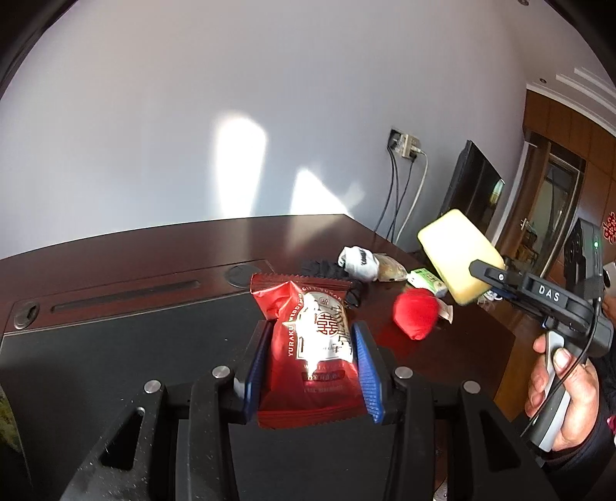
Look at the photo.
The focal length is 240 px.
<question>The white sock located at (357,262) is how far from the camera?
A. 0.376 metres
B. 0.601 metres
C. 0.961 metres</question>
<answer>A</answer>
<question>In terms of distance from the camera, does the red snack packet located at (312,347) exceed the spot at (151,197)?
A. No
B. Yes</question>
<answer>A</answer>
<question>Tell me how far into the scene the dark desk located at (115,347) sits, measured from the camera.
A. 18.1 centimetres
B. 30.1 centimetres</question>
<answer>A</answer>
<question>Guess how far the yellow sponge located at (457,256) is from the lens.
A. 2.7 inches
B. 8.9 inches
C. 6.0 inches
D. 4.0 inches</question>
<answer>B</answer>
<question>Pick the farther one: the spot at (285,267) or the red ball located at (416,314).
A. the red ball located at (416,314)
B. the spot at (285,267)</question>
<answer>B</answer>
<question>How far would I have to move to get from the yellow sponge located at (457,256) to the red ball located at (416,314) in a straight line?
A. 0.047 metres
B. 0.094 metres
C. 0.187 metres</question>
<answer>B</answer>
